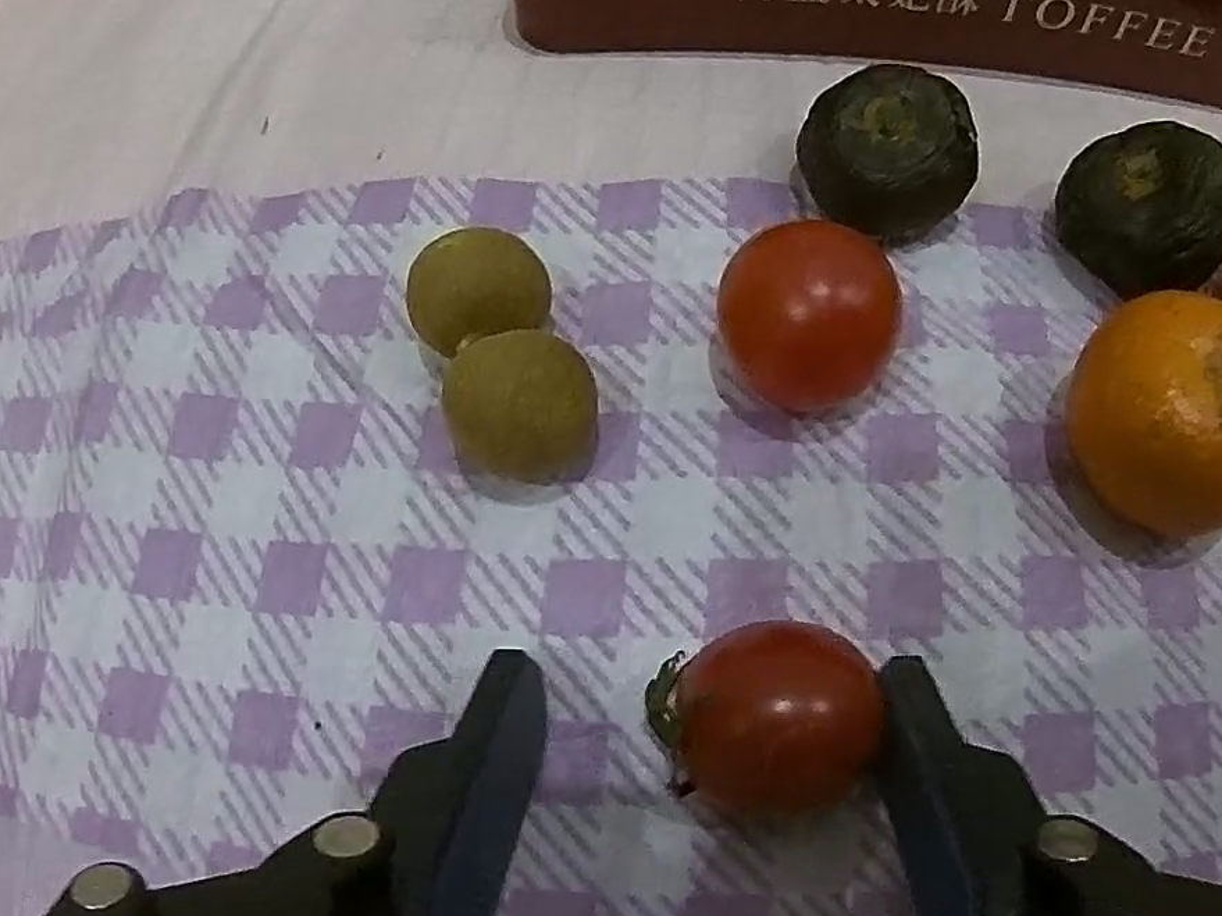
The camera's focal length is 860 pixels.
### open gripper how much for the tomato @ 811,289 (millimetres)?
It measures about 31 millimetres.

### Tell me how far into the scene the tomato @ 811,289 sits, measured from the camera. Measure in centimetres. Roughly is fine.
It's roughly 13 centimetres from the lens.

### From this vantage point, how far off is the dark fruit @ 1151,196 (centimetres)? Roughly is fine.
15 centimetres, roughly.

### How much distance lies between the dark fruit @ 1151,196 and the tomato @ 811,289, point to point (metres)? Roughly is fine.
Approximately 0.08 metres.

